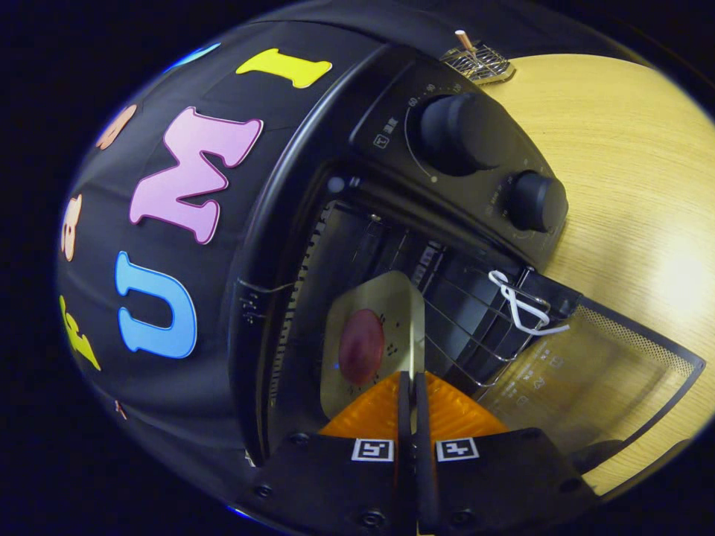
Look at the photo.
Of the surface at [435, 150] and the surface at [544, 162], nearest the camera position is the surface at [435, 150].
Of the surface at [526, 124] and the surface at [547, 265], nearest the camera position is the surface at [547, 265].
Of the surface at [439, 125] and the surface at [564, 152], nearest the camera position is the surface at [439, 125].
